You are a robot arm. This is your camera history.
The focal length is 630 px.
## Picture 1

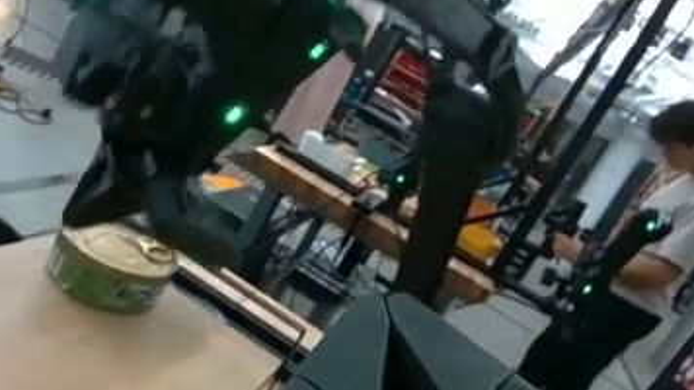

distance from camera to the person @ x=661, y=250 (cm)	175.0
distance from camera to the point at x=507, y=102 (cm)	51.3
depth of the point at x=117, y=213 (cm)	38.1
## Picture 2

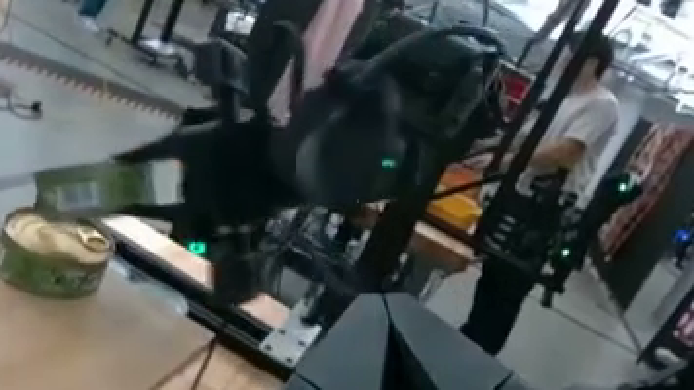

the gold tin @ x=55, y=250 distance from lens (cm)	46.0
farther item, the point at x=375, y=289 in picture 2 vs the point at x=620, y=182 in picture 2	point at x=620, y=182 in picture 2
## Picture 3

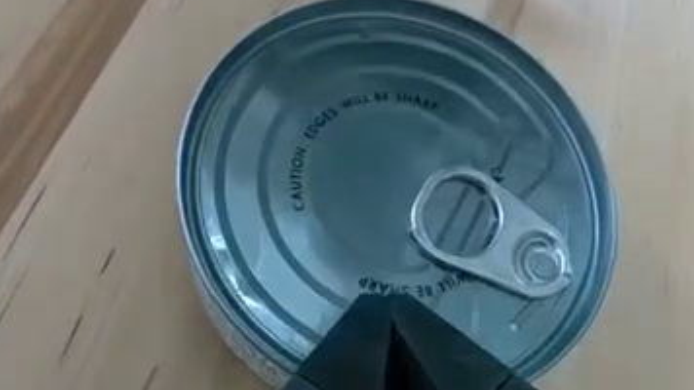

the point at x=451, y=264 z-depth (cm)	11.6
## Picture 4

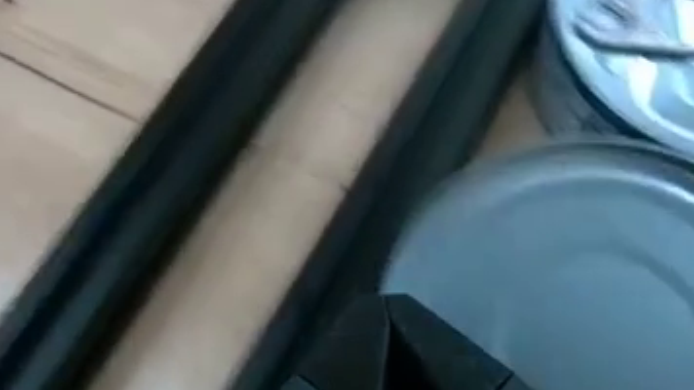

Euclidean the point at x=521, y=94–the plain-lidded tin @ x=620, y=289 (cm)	6.7
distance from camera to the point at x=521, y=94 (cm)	17.5
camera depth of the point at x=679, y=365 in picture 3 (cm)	15.2
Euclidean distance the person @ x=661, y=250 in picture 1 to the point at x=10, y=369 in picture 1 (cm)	176.5
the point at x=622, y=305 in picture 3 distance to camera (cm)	15.5
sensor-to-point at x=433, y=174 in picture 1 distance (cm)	58.7
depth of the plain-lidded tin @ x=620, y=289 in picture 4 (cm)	12.7
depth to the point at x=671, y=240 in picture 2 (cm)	512.4
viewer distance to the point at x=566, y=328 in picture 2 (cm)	462.5
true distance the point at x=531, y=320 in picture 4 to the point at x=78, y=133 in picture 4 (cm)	13.6
